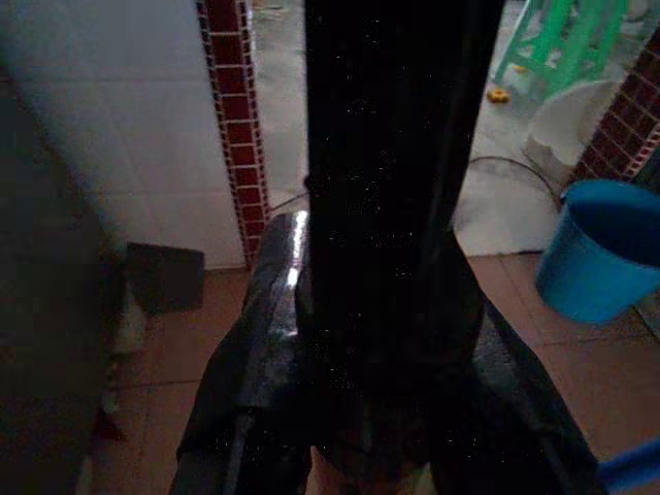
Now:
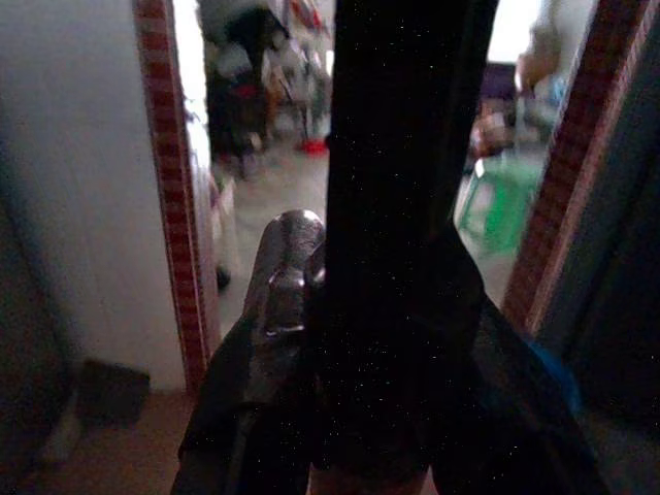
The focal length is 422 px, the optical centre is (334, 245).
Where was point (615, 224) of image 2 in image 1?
out of view
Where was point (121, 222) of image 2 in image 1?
[150, 62]
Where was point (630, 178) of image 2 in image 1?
out of view
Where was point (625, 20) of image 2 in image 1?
out of view
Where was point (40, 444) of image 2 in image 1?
[112, 340]
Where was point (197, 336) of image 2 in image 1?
[260, 207]
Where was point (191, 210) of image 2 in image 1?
[247, 37]
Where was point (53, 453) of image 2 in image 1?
[126, 346]
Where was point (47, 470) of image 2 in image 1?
[125, 363]
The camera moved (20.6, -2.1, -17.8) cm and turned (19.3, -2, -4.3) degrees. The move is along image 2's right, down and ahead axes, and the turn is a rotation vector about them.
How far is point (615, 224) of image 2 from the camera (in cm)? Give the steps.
Match in image 1: out of view, so can't triangulate
Depth by eye ~ 92.6 cm
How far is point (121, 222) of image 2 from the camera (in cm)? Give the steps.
Match in image 1: (150, 62)
Lens distortion: small
Corrected for the turn = (150, 62) rotated by (-19.3, 2, 4.3) degrees = (190, 204)
Disparity in x = 190 - 121 = 69 px
Pixels from centre = 190 - 334 = -144 px
Depth = (focal length * move right - pixels from centre * move ahead) / disparity = (422 * 20.6 - (-144) * (-17.8)) / 69 = (8693.2 - 2563.2) / 69 = 6130 / 69 = 88.8 cm
